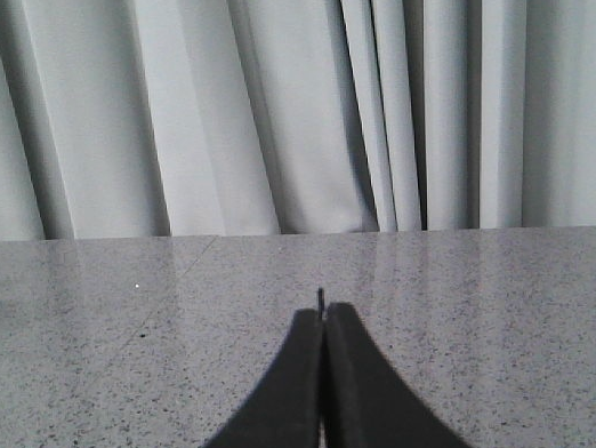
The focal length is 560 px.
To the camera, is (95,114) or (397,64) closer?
(397,64)

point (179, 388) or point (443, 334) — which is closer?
point (179, 388)

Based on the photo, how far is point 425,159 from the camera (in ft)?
2.061

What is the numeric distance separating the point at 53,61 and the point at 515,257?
1.725 feet

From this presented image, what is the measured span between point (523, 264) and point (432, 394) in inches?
8.63

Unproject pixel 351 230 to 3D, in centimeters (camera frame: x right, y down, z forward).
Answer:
(6.4, 0.8, 67.1)

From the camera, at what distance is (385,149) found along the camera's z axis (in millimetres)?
619

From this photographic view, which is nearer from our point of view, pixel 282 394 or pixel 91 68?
pixel 282 394

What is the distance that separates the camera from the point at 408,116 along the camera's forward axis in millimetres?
606

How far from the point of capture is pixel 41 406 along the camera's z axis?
0.355m

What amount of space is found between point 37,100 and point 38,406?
43.2cm

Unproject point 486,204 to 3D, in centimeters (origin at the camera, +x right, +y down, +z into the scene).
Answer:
(21.1, -2.2, 61.5)

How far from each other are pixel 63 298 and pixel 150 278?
0.245ft

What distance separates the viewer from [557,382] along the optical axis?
333 millimetres

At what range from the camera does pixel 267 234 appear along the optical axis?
25.83 inches

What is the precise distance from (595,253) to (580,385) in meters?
0.226

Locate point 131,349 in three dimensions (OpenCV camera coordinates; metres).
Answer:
(-0.118, 0.089, 0.414)

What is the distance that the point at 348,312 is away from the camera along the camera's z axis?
110 millimetres

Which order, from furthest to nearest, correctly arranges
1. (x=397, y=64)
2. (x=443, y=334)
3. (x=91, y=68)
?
(x=91, y=68) > (x=397, y=64) > (x=443, y=334)

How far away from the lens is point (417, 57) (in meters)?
0.602

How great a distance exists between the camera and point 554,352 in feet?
1.190

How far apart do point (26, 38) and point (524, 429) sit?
63.6 centimetres

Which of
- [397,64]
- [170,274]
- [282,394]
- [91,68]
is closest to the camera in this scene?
[282,394]
